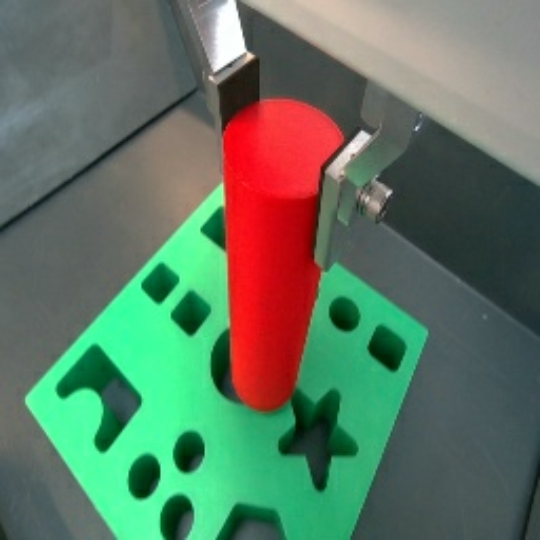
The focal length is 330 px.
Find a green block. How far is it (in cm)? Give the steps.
Location: (142, 410)
Opposite edges: (106, 311), (364, 501)
Apparent size = √((364 − 106)² + (501 − 311)²) = 320 px
Physical size ≈ 22.8 cm
Distance from the camera = focal length × physical size / apparent size = 330 × 22.8 / 320 = 23.5 cm
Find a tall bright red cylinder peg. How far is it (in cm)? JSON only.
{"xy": [275, 150], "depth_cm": 13.2}
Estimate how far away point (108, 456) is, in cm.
22.7
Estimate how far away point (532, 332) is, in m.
0.33
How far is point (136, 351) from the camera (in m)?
0.26
